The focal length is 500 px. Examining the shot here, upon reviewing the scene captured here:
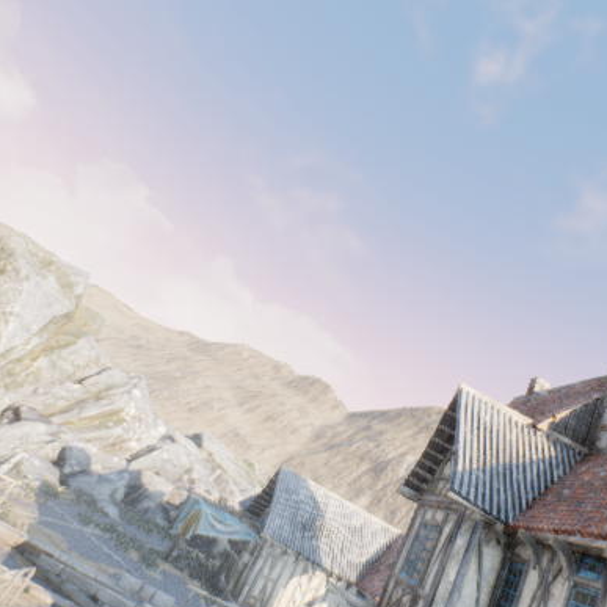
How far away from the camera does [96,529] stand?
25.0m

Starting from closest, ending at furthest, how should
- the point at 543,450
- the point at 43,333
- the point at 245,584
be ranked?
the point at 543,450
the point at 245,584
the point at 43,333

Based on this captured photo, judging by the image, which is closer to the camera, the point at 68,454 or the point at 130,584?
the point at 130,584

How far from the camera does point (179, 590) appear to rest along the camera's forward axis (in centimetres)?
2236

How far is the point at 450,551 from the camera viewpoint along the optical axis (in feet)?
34.2

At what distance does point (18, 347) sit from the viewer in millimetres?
35755

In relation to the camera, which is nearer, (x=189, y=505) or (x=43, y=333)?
(x=189, y=505)

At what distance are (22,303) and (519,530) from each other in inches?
1421

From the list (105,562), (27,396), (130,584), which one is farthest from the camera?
(27,396)

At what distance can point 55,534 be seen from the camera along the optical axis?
21249mm

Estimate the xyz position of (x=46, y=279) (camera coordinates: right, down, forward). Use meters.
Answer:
(-18.71, -1.79, 39.11)

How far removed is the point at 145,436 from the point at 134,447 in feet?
3.69

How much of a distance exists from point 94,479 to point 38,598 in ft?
58.4

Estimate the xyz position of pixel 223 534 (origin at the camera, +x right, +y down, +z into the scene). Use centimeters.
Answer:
(-350, 1059, 2393)

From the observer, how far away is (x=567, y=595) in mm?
7917

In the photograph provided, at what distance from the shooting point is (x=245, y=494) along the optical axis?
142ft

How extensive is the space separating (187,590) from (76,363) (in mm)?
22205

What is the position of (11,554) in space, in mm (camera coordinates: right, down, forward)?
(-9464, 8254, 17858)

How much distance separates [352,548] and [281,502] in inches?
172

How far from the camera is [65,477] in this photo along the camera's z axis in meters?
30.4

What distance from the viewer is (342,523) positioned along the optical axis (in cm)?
2629

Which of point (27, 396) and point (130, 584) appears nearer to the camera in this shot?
point (130, 584)

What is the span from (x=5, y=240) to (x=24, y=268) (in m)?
2.90
